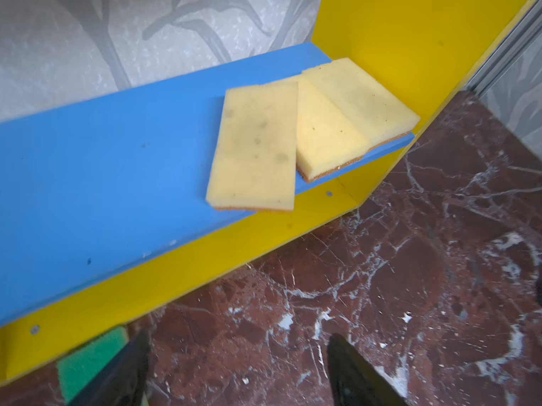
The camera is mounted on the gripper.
Moving the center of a region of interest from the green sponge at pixel (x=81, y=366) over to the pale yellow rectangular foam sponge at pixel (x=251, y=182), is the horizontal move to the right or left?
Right
From the camera's view, does putting your hand on the right side of the pale yellow rectangular foam sponge at pixel (x=251, y=182) and pushing move the pale yellow rectangular foam sponge at pixel (x=251, y=182) toward the green sponge at pixel (x=81, y=366)?
Yes
Sorting by position in the frame with the lowest in the image listed first, which of the green sponge at pixel (x=81, y=366) or the pale yellow rectangular foam sponge at pixel (x=251, y=182) comes first?
The green sponge
If fog creeps into the image from the top edge, which of the pale yellow rectangular foam sponge at pixel (x=251, y=182) or the green sponge at pixel (x=81, y=366) is swallowed first?
The pale yellow rectangular foam sponge
